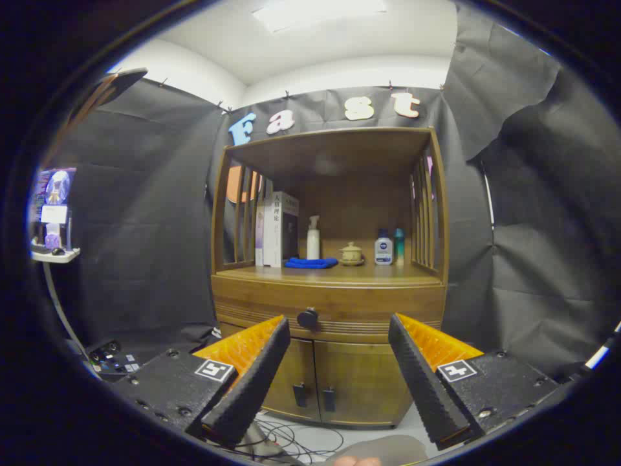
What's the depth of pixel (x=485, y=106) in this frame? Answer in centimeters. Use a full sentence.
The camera is separated from pixel (x=485, y=106) by 53.2 centimeters.

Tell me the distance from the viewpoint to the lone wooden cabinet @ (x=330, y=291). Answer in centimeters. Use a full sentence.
The lone wooden cabinet @ (x=330, y=291) sits 39.9 centimeters from the camera.

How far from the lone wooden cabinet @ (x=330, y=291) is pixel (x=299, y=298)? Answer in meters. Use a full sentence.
The distance of pixel (x=299, y=298) from the lone wooden cabinet @ (x=330, y=291) is about 0.067 meters.

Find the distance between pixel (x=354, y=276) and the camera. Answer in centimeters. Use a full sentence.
In camera coordinates, pixel (x=354, y=276) has a depth of 48.8 centimeters.

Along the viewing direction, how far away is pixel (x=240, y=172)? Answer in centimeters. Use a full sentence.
The distance between the lens and pixel (x=240, y=172) is 62.4 centimeters.

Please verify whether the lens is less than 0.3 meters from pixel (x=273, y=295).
No

